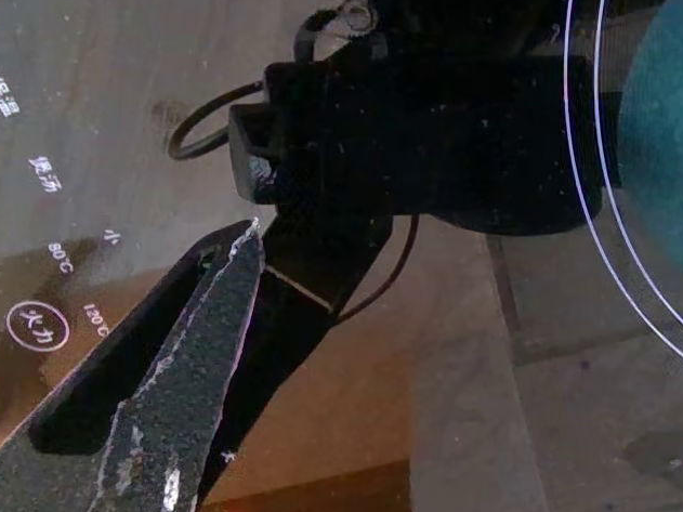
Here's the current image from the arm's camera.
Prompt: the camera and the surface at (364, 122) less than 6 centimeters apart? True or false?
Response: False.

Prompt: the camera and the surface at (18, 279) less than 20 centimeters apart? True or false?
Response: True.

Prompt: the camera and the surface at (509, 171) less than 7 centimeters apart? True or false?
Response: False.

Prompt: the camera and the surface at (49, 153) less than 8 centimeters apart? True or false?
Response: False.

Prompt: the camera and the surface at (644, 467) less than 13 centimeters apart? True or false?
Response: False.

